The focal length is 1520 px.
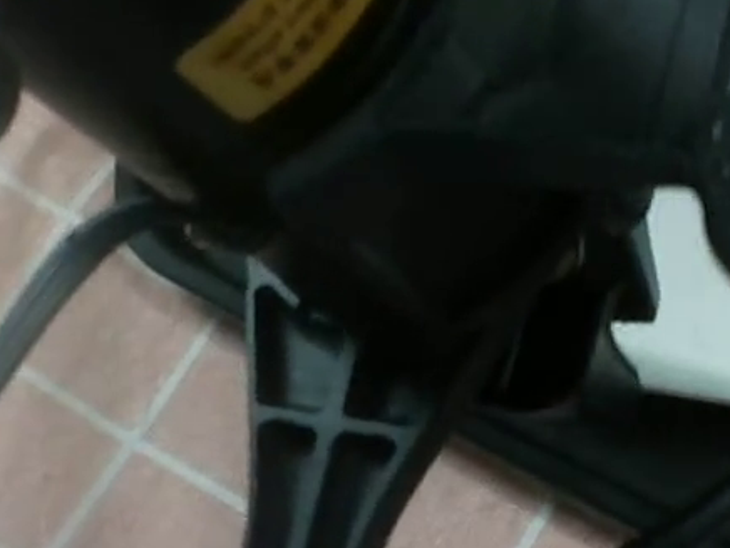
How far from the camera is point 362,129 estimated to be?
0.192m

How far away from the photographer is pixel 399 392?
0.759ft

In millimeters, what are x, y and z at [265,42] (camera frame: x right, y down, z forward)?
(-11, -27, 177)

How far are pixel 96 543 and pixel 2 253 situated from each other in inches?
3.33

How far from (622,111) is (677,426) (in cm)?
16.2

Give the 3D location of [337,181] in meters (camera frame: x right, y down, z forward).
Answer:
(-0.004, -0.012, 0.197)

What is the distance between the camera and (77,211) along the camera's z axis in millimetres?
397

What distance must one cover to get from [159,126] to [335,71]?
0.073 feet

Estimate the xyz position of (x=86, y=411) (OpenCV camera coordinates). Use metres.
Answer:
(-0.069, 0.034, 0.375)

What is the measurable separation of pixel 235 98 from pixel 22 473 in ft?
0.697

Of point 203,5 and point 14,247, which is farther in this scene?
point 14,247

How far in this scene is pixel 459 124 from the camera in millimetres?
191

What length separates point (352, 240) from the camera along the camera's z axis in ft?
0.677

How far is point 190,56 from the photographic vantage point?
0.175 m

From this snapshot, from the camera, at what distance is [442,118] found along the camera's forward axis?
0.191 m

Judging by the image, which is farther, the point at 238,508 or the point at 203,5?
the point at 238,508

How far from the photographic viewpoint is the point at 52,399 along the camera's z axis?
378 mm

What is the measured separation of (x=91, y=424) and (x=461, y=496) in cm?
9.5

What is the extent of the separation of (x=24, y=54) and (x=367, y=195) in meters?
0.049

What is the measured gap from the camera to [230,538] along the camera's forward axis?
0.353 metres
